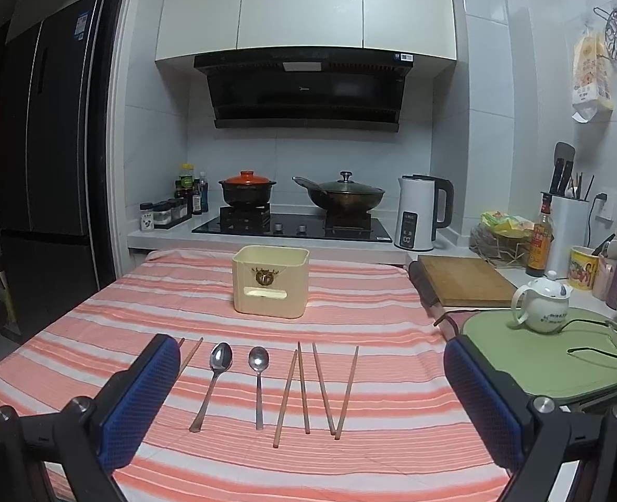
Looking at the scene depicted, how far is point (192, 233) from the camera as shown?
1.169 m

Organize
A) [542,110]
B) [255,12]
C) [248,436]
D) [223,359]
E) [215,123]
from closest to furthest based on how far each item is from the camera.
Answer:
[248,436] → [223,359] → [542,110] → [255,12] → [215,123]

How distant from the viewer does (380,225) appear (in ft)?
4.524

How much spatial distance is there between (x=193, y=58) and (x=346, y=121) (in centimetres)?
78.9

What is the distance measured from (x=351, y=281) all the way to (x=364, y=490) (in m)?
0.655

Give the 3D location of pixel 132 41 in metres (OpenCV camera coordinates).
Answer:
(-0.686, -0.803, 0.907)

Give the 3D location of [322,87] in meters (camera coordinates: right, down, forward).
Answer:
(0.059, -0.716, 1.280)

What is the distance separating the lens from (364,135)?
4.905ft

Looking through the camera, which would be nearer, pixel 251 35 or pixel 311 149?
pixel 251 35

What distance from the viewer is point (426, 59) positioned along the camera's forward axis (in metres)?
1.076

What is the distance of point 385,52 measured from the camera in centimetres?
104.2

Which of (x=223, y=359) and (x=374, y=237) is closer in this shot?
(x=223, y=359)

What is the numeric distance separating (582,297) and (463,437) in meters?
0.611

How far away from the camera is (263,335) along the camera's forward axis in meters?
0.634

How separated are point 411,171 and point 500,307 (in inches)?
41.67

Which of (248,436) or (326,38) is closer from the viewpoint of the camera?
(248,436)

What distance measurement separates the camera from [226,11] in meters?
1.023

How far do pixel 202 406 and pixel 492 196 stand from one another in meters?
1.129

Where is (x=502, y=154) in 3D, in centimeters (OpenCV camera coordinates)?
(71.8, -35.1, 98.9)

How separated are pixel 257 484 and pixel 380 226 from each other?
3.797 feet

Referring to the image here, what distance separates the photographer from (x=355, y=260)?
1048mm

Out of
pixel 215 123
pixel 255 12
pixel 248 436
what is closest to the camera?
pixel 248 436

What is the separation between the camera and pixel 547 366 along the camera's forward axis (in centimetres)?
37.6
